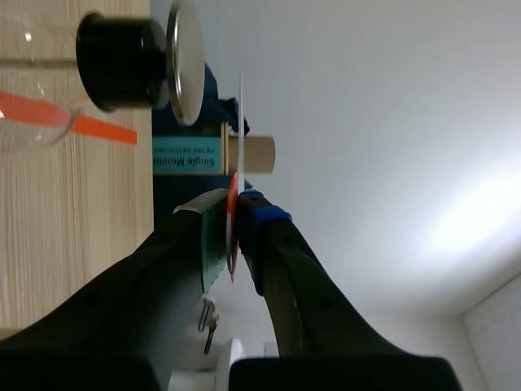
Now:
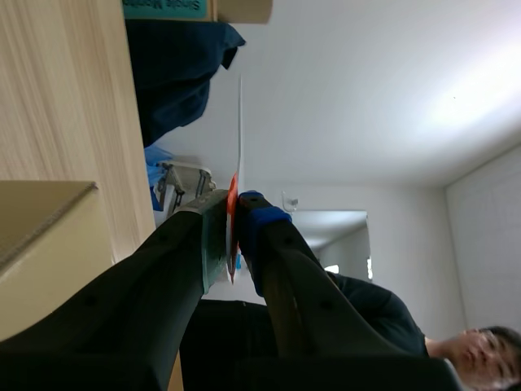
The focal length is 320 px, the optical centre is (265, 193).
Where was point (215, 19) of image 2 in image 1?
[227, 172]
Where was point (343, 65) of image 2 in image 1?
[341, 199]
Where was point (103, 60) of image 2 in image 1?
[132, 209]
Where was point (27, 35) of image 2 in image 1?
[80, 198]
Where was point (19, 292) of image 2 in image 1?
out of view
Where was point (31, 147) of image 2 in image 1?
[63, 290]
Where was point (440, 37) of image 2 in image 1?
[424, 174]
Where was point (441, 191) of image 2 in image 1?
[459, 319]
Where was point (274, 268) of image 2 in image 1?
on the gripper
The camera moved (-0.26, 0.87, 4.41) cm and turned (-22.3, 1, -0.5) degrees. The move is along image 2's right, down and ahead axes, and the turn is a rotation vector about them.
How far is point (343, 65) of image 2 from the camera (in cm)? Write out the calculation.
Match in image 1: (341, 199)
Lens distortion: small
With the camera's turn undone = (341, 199) rotated by (22.3, -1, 0.5) degrees = (341, 70)
Shift in y = 70 - 65 = 5 px, too small to triangulate
Depth by eye ~ 126.8 cm
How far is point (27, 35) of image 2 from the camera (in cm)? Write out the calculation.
Match in image 1: (80, 198)
Lens distortion: small
With the camera's turn undone = (80, 198) rotated by (22.3, -1, 0.5) degrees = (59, 65)
Shift in x = 59 - 27 = 32 px
Pixels from centre = 59 - 265 = -206 px
Depth = (focal length * move right - pixels from centre * move ahead) / shift = (320 * (-0.26) - (-206) * 4.41) / 32 = (-83.2 - (-908.46)) / 32 = 825.26 / 32 = 25.8 cm
